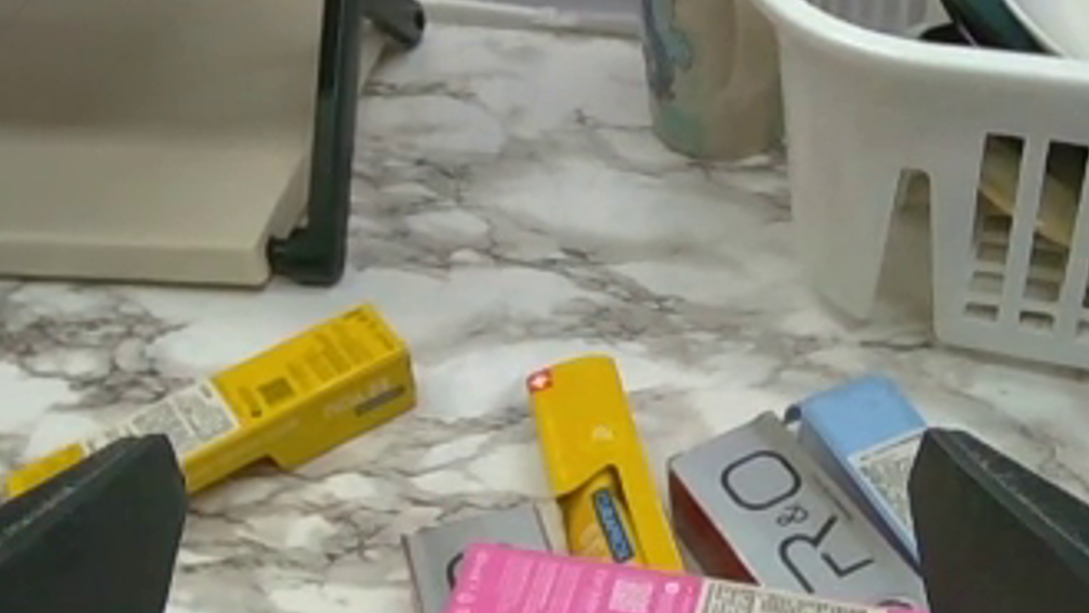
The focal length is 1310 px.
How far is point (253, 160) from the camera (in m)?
0.652
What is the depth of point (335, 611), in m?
0.477
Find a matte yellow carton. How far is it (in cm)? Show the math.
Location: (335, 382)
Endpoints: (191, 385), (232, 472)
Size in the image = √((232 − 191)² + (472 − 385)²) = 96 px
True size ≈ 4.0 cm
Distance from the camera = focal length × true size / size in the image = 1310 × 4.0 / 96 = 54.6 cm
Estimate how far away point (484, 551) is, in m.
0.402
